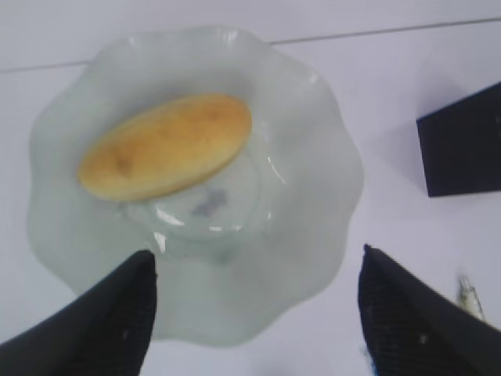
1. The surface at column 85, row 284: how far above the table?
4.9 cm.
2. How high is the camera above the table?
30.7 cm.
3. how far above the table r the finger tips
18.5 cm.
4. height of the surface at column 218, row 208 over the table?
0.0 cm.
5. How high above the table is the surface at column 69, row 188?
4.2 cm.
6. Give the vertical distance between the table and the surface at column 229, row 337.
5.0 cm.
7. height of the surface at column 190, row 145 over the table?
6.5 cm.
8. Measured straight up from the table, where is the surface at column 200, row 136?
6.5 cm.
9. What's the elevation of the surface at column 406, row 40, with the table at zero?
0.0 cm.
